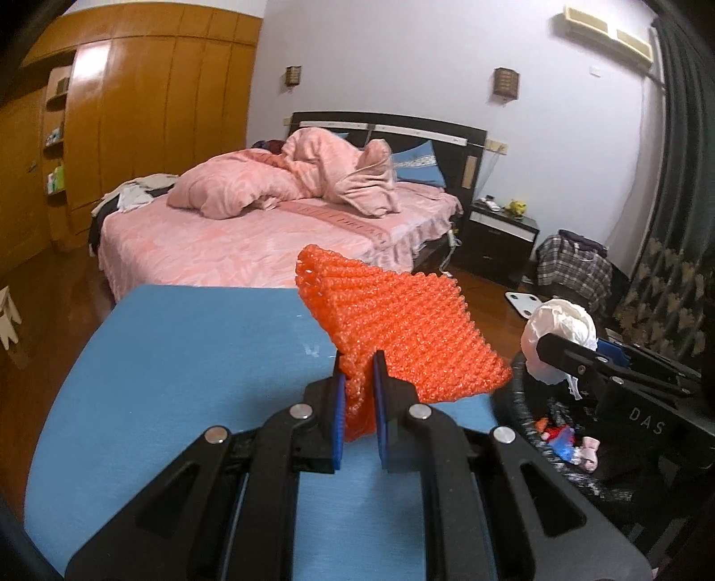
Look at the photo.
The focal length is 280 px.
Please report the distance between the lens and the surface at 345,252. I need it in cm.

It's about 78.9 centimetres away.

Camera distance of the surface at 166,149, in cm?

The camera is 209.0 centimetres from the surface at 166,149.

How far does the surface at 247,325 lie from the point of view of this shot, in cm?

Approximately 37.0 centimetres.

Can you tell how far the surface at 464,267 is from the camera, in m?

Somewhere near 1.840 metres.

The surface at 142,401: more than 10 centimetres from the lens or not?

yep

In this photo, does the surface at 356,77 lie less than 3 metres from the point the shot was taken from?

yep

